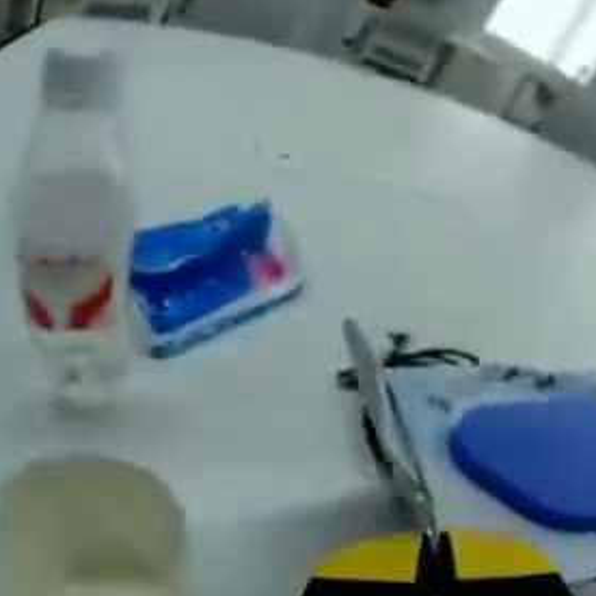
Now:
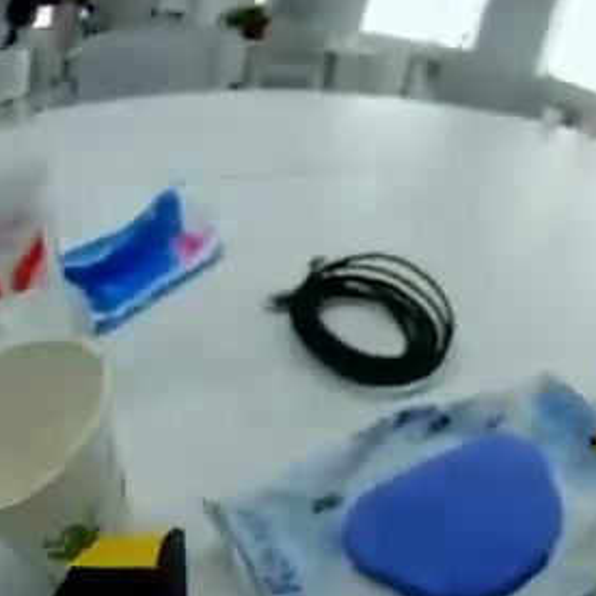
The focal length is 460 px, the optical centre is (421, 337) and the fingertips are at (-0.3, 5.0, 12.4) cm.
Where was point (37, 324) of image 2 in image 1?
[90, 359]
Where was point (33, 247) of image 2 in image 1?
[99, 290]
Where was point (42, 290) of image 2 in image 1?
[101, 329]
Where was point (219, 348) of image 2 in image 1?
[285, 412]
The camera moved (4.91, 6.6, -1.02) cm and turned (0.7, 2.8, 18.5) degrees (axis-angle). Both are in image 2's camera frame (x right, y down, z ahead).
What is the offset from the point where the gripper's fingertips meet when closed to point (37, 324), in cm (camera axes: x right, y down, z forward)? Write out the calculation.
In image 1: (90, 359)
Lens distortion: too large to triangulate
Depth by eye ≈ 17.6 cm
Right of the camera ≈ -19.9 cm
Down from the camera ≈ -0.6 cm
From the fingertips = (right, down, depth) − fingertips = (-19.9, -0.6, 17.6) − (-0.3, 5.0, 12.4) = (-19.6, -5.6, 5.2) cm
Would closing now pinch that exact spot? no
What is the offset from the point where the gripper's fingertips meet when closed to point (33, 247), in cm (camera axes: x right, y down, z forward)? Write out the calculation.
In image 1: (99, 290)
Lens distortion: too large to triangulate
Depth by eye ≈ 15.6 cm
Right of the camera ≈ -18.4 cm
Down from the camera ≈ -4.3 cm
From the fingertips = (right, down, depth) − fingertips = (-18.4, -4.3, 15.6) − (-0.3, 5.0, 12.4) = (-18.1, -9.3, 3.2) cm
Would closing now pinch that exact spot? no
